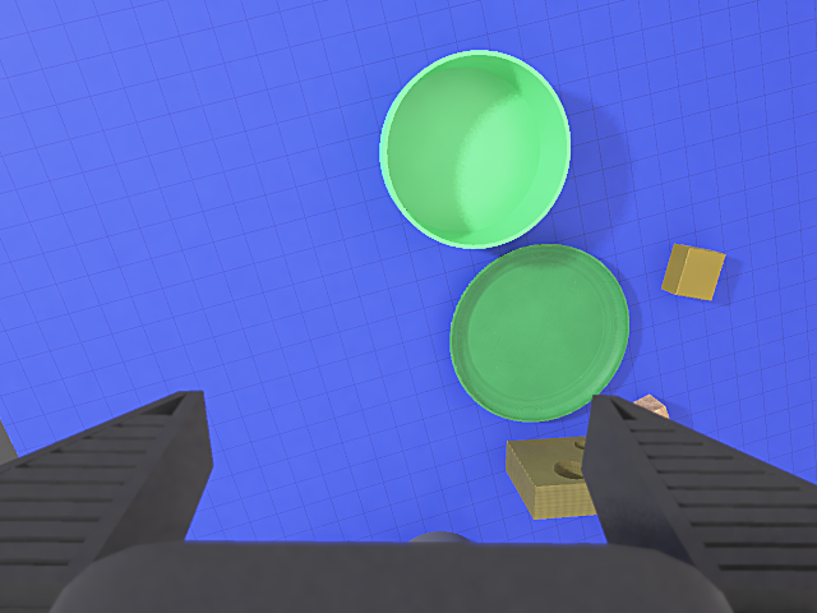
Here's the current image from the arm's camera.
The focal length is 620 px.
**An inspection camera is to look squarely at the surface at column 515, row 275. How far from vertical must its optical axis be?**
2°

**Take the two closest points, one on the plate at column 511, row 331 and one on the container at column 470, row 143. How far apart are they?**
2.0 centimetres

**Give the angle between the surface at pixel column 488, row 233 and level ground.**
85°

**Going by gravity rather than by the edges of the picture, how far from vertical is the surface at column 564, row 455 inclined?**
2°

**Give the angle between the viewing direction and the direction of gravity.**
17°

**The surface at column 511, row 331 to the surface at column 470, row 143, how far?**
15.1 centimetres

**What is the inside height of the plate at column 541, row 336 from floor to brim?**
1.1 centimetres

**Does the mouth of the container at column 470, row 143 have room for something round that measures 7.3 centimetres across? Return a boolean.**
True

